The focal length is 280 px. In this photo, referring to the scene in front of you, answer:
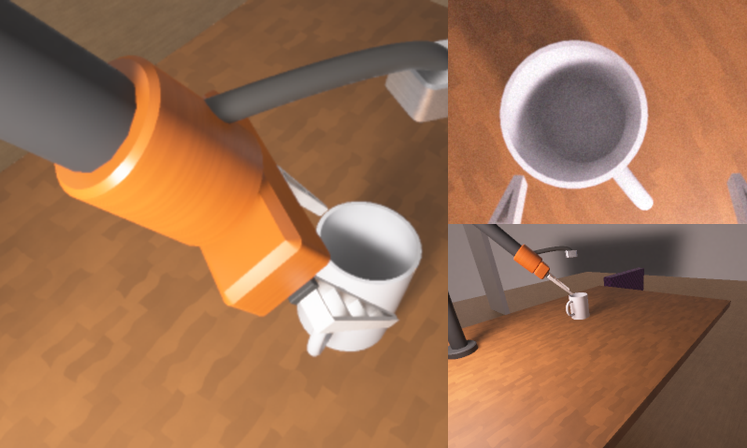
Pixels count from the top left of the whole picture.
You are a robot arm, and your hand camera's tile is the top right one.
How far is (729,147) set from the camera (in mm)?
229

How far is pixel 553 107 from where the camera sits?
22.9 cm

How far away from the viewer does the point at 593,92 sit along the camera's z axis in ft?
0.75

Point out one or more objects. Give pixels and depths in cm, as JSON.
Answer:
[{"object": "mug", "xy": [576, 117], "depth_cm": 22.8}]

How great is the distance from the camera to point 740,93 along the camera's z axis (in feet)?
0.76

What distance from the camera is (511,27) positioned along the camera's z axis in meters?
0.24

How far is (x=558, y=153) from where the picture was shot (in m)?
0.23

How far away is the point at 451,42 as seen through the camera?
238 mm
